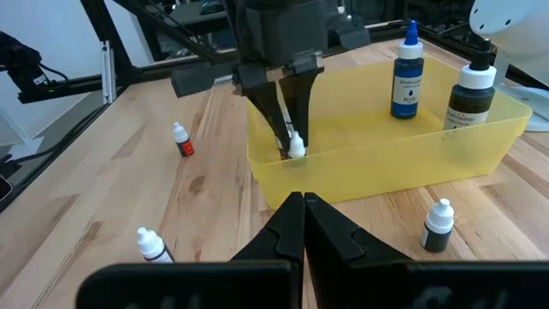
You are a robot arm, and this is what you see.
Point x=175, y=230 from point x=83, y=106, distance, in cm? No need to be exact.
53 cm

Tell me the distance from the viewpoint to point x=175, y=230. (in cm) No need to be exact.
28 cm

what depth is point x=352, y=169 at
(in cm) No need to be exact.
25 cm

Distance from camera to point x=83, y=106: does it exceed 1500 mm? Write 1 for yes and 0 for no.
0

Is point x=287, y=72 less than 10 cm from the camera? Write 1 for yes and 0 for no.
0

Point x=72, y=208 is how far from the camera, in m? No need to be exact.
0.34 m

